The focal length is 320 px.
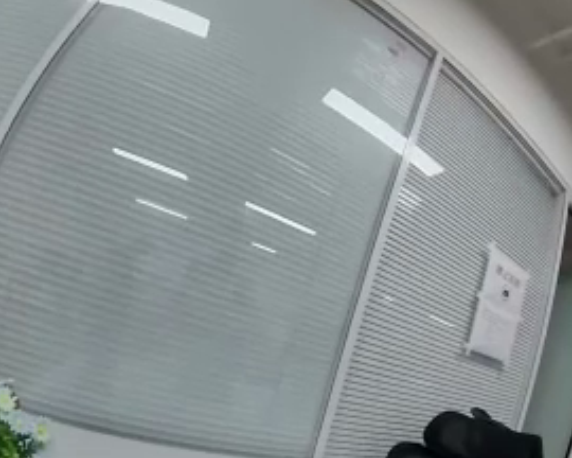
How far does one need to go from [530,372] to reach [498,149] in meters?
1.190

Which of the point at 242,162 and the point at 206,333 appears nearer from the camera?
the point at 206,333

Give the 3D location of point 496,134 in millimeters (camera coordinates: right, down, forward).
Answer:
(995, -538, 1422)

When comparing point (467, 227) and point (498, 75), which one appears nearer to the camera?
point (467, 227)

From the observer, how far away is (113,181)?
895mm

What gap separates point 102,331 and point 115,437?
0.271 m

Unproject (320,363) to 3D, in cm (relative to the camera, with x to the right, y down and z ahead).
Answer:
(9.5, 41.1, 93.4)

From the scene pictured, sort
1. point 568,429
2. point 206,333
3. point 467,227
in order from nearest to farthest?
1. point 206,333
2. point 467,227
3. point 568,429

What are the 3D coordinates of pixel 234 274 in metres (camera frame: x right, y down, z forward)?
(-0.147, 0.123, 0.929)

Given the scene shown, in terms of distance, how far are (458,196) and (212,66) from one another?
1012 mm

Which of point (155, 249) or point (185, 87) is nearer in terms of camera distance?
point (155, 249)

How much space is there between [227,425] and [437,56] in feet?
5.406

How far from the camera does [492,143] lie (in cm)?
139.8

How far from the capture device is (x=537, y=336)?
1.281 metres

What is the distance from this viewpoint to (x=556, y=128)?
1630mm

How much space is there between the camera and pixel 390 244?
1.093 m

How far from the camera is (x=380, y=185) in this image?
1.130 metres

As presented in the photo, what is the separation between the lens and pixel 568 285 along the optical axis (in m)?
1.915

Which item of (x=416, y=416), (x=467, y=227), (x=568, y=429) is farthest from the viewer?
(x=568, y=429)

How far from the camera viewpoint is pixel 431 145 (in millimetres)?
1247

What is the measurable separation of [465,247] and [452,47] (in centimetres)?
98.2

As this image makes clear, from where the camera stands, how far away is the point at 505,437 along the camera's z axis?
2.016 feet

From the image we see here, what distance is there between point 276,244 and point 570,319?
7.858 ft
